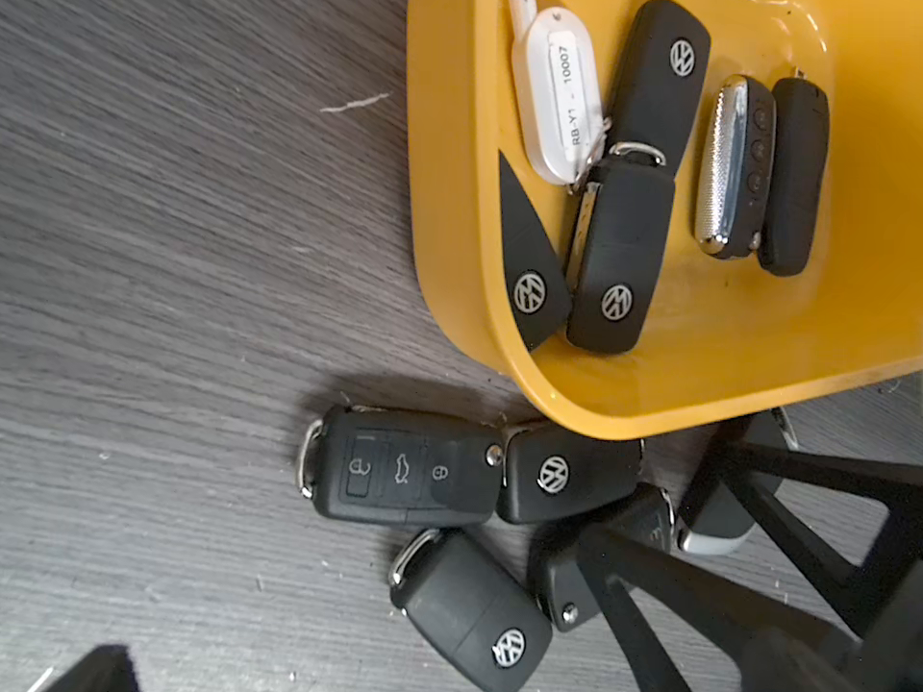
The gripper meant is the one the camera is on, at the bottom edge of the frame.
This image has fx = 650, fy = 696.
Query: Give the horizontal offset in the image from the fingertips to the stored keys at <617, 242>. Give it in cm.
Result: right: 6.4 centimeters
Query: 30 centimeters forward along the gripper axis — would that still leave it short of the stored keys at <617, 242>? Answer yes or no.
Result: no
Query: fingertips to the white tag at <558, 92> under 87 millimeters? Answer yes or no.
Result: no
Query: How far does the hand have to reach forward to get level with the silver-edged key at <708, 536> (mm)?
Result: 150 millimeters
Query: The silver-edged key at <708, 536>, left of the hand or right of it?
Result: right
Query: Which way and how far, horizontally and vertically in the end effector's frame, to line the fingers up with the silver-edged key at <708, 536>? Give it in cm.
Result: right: 12.1 centimeters; down: 11.9 centimeters
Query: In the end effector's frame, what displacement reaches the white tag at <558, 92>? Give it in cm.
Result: right: 4.1 centimeters; up: 5.5 centimeters; forward: 15.6 centimeters
